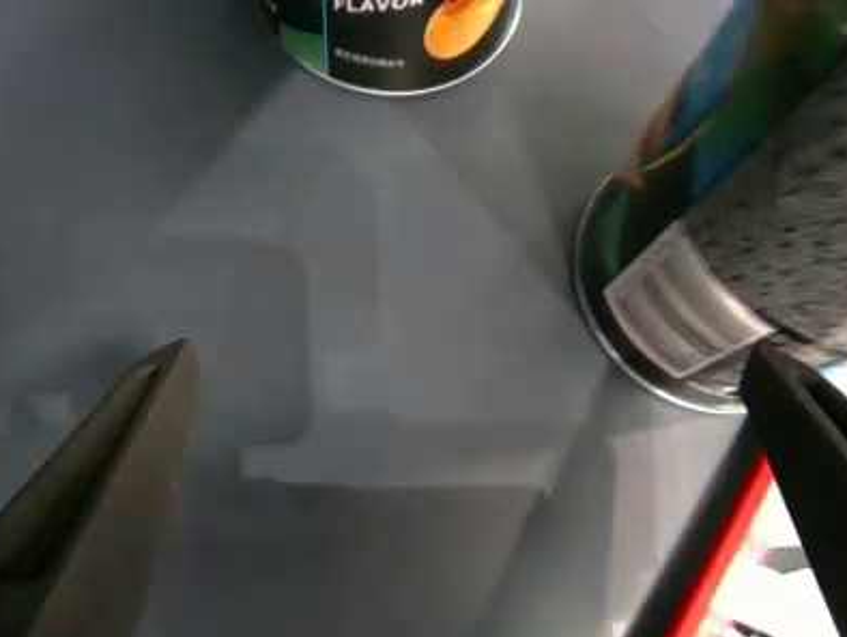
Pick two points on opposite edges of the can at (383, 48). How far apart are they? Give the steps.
Actual size ≈ 5.3 cm
Edge pixels: (284, 48), (501, 48)
Size in the image = 501 − 284 = 217 px
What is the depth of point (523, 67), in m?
0.184
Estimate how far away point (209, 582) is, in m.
0.147
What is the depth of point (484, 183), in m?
0.175
